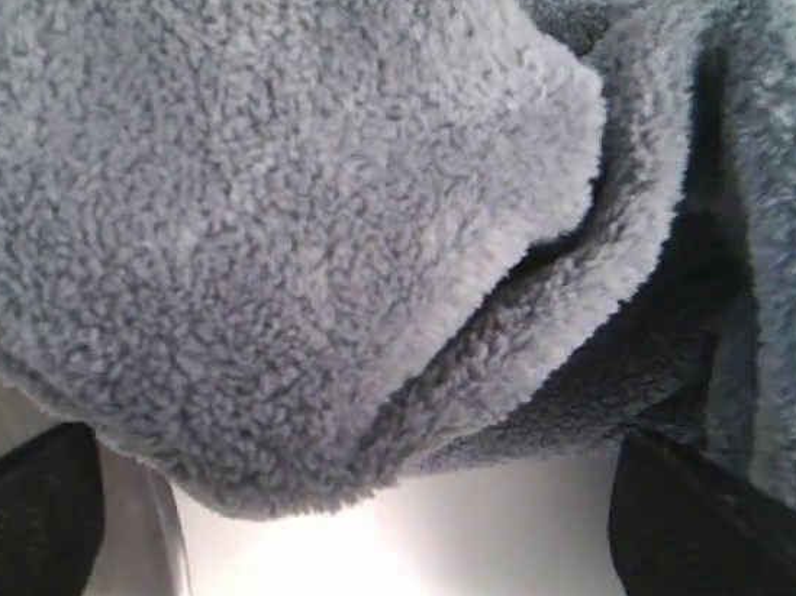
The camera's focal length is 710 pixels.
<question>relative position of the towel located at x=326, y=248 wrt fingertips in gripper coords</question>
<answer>left by 0.5 centimeters, then up by 4.6 centimeters, then back by 0.0 centimeters</answer>
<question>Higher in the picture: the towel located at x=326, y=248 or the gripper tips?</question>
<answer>the towel located at x=326, y=248</answer>
